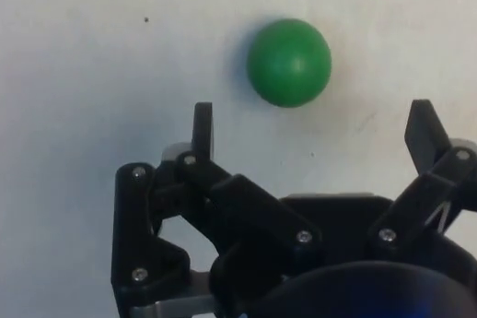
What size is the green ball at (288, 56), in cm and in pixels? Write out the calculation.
True span ~ 4.3 cm
Opposite edges: (288, 18), (288, 107)
Span in the image = 107 - 18 = 89 px
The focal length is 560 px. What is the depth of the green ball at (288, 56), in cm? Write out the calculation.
Distance = focal length * true span / span in the image = 560 * 4.3 / 89 = 27.1 cm
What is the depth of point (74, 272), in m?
0.41
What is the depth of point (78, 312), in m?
0.43
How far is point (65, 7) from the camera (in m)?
0.29
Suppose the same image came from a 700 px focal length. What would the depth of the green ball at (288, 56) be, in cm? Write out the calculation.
Distance = focal length * true span / span in the image = 700 * 4.3 / 89 = 33.8 cm
